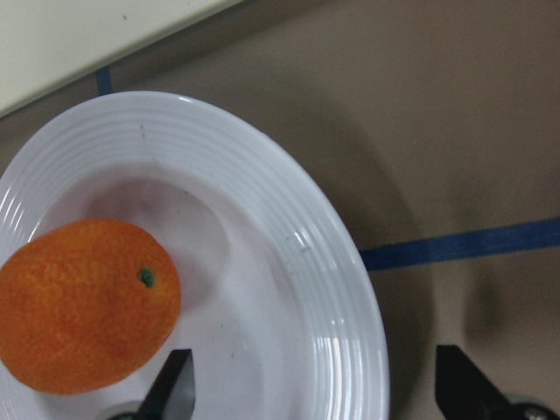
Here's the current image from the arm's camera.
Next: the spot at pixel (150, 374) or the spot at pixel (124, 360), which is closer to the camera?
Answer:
the spot at pixel (124, 360)
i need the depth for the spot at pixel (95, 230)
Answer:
around 16.6 centimeters
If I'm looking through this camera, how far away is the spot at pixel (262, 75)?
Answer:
around 18.4 centimeters
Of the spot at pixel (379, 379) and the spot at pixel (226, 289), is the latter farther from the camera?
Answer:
yes
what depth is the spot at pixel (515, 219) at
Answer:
around 14.8 centimeters
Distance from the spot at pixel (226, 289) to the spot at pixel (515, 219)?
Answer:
around 12.4 centimeters
